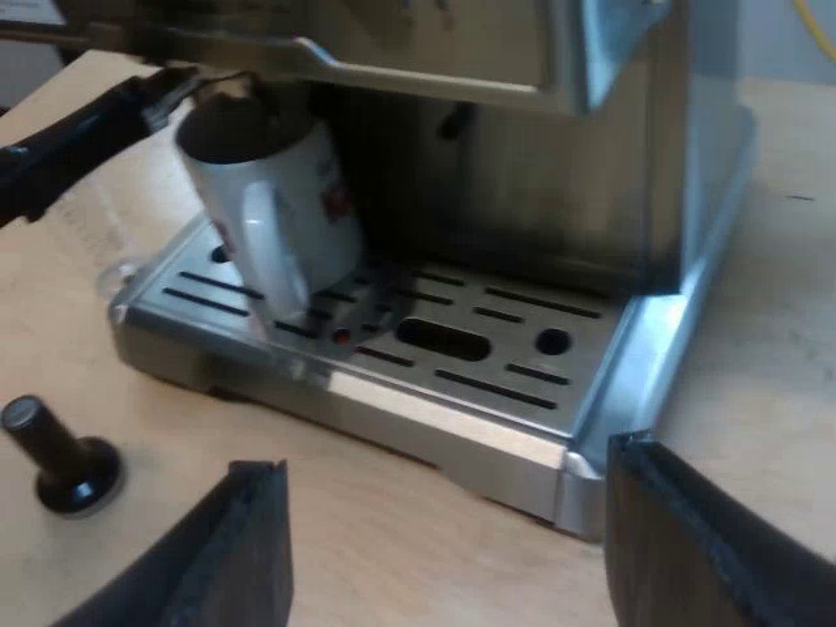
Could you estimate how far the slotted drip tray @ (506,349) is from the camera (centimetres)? About 41.7 cm.
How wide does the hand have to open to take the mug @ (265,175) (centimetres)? About 7.5 cm.
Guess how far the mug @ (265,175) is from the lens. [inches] About 15.8 in.
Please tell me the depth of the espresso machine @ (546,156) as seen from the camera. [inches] About 16.0 in.
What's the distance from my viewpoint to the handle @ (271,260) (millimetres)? About 392 mm.
